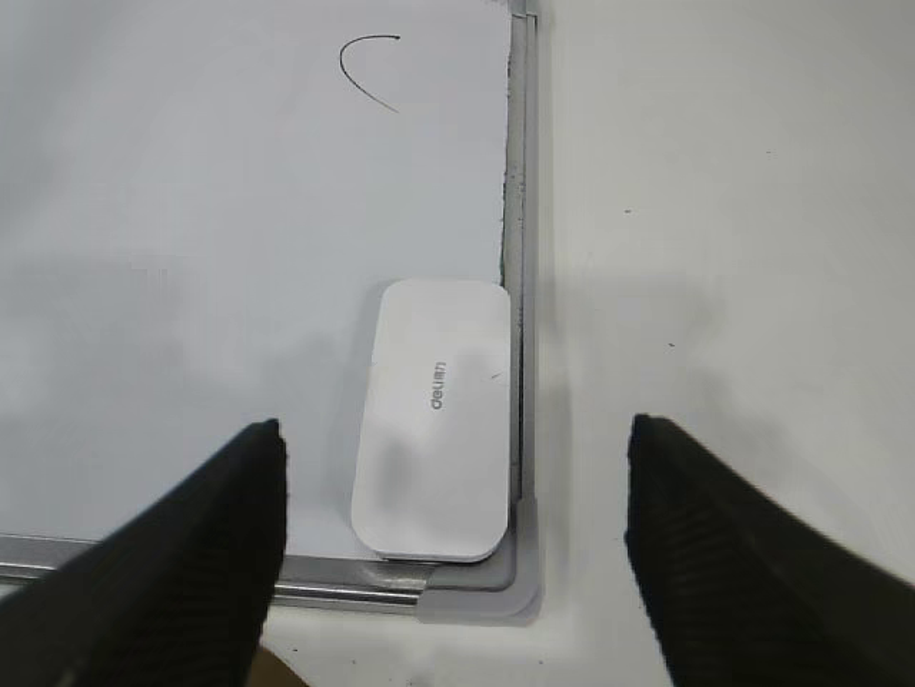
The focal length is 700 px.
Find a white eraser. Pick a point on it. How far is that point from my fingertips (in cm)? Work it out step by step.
Where the fingertips would meet: pixel (454, 464), depth ≈ 12.1 cm
White eraser: pixel (433, 417), depth ≈ 29.1 cm
Ahead = object depth - fingertip depth = 29.1 - 12.1 = 17.0 cm
Right of the fingertips ≈ -1.0 cm
Down from the fingertips ≈ 1.6 cm
Total distance = √(ahead² + right² + down²) = √(17.0² + (-1.0)² + 1.6²) = 17.1 cm
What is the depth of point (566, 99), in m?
0.474
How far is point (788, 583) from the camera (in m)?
0.072
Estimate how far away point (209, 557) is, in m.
0.088
